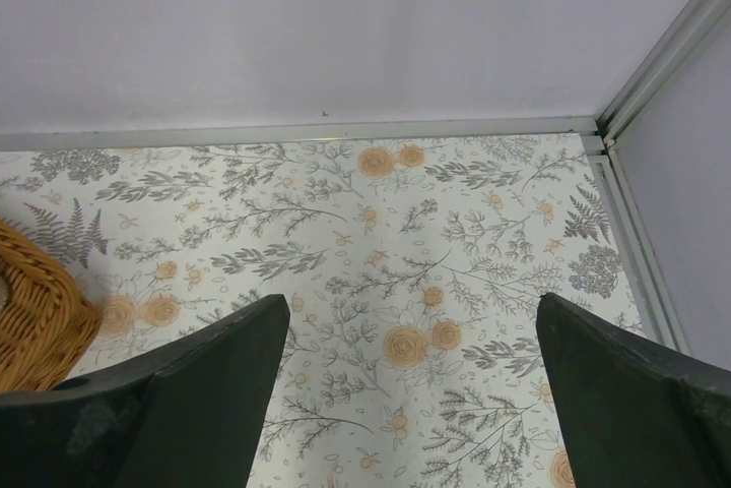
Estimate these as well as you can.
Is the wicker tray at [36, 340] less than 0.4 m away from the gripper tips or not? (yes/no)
Yes
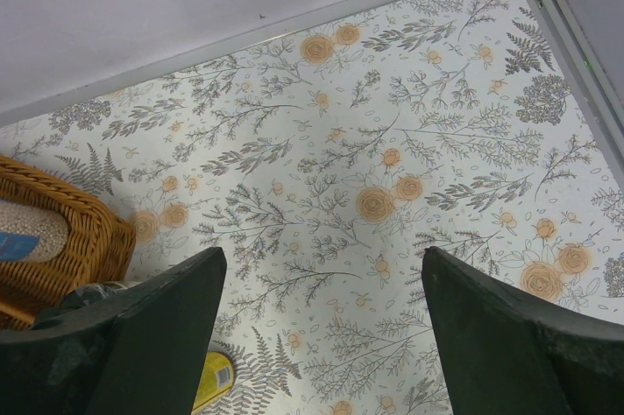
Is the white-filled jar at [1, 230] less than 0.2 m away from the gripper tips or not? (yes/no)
No
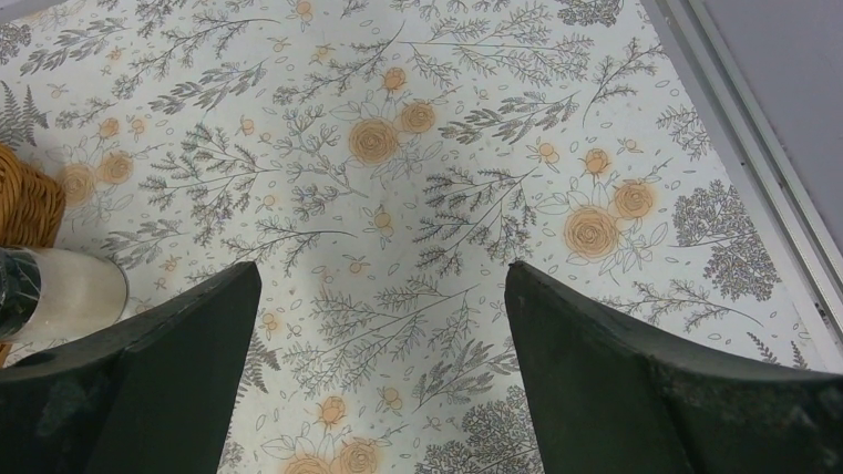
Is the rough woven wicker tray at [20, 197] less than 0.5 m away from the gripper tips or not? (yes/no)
Yes
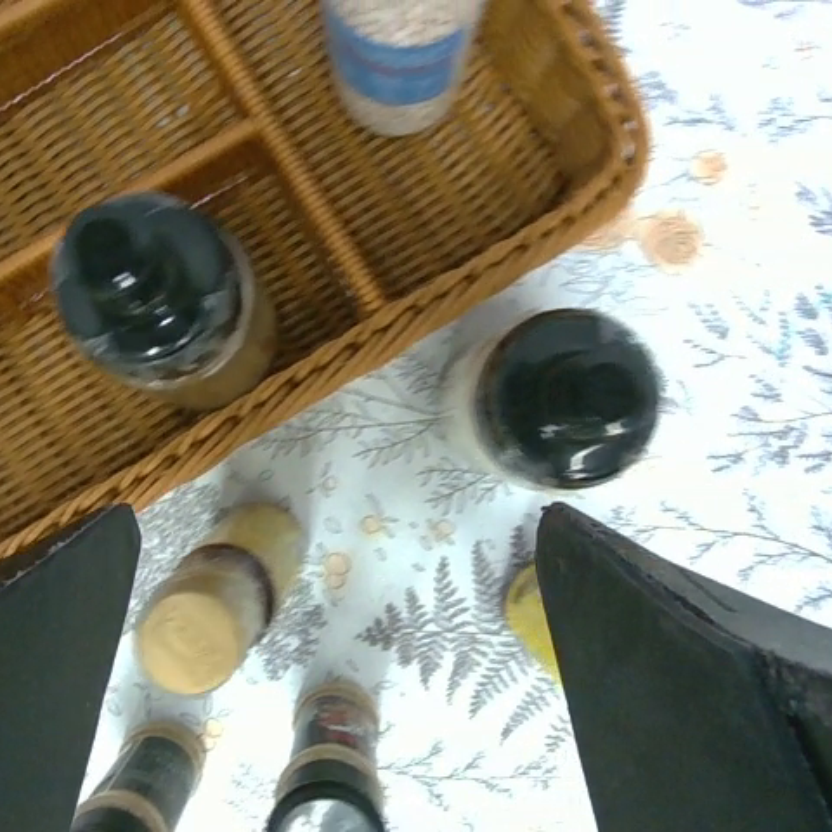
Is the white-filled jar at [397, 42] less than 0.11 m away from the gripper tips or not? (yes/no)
No
